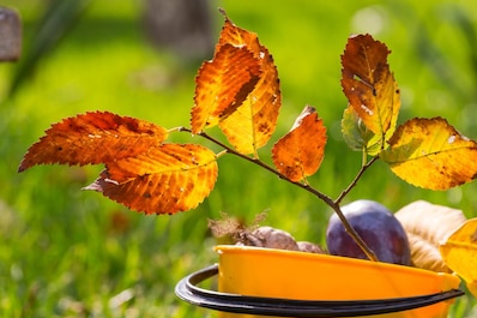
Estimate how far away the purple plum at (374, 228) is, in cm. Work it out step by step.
Edges: (325, 236), (407, 236)
Physical span ≈ 3.5 cm
Span in the image = 407 − 325 = 82 px
Focal length ≈ 3200 px
Depth = focal length × physical span / span in the image = 3200 × 3.5 / 82 = 136.6 cm
